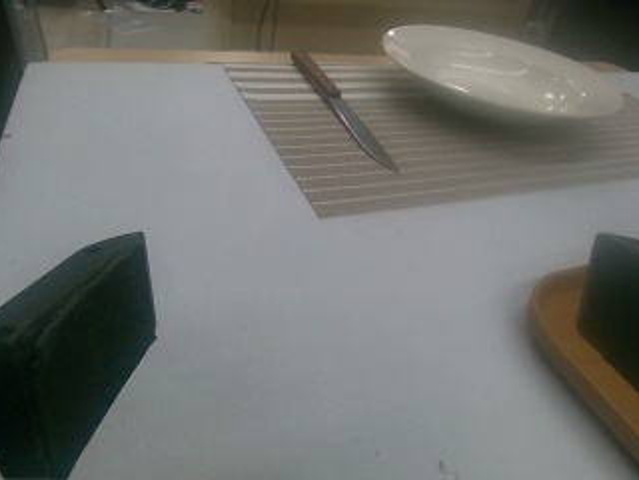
Report the depth value at the plate located at 500,69. Report lengths in millimetres. Digits only.
Answer: 447
Work out how much farther the knife located at 344,109 lies from the camera than point 312,453 does. Report lengths in millimetres. Digits only.
Answer: 206
Checking: how far is the mat located at 496,151 from my camera right now in millimetres? Digits only.
Answer: 329
What's the distance from my viewpoint to point 12,195 in millimetres? Digits only.
Answer: 210
More than 1000 mm between the camera and point 260,39?
Answer: yes
Hey, which is nearer the camera, point 350,427 or point 282,333?
Answer: point 350,427
